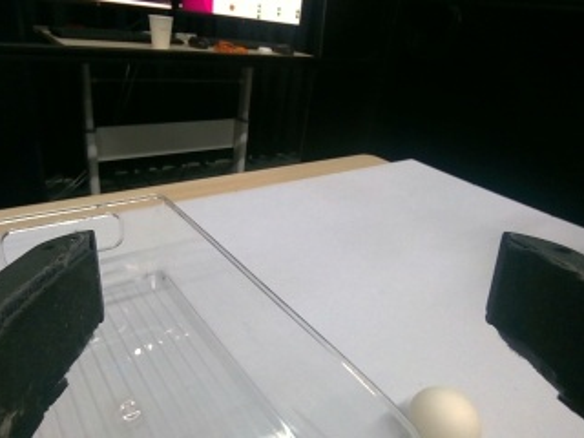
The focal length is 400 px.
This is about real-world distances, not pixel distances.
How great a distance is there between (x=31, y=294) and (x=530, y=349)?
90mm

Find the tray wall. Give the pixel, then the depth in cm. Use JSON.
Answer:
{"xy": [274, 309], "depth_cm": 34.1}

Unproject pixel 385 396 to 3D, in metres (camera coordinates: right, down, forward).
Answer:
(0.063, 0.120, 0.271)

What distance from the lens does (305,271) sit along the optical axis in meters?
0.40

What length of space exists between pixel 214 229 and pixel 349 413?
0.25m

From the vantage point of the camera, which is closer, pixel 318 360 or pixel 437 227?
pixel 318 360

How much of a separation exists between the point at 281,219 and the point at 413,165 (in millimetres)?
367

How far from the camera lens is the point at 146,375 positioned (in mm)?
258

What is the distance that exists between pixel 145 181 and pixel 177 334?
6.397 feet

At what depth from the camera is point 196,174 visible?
7.423 ft

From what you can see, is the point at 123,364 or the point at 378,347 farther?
the point at 378,347

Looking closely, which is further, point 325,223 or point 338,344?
point 325,223

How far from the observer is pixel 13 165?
4.100 feet

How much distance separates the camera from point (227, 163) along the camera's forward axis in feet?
8.13

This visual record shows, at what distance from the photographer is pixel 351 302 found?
1.206 ft

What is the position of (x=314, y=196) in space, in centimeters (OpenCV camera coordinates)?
(3.1, -3.2, 56.2)

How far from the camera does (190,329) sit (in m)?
0.30

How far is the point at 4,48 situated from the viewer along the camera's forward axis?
2.781 feet
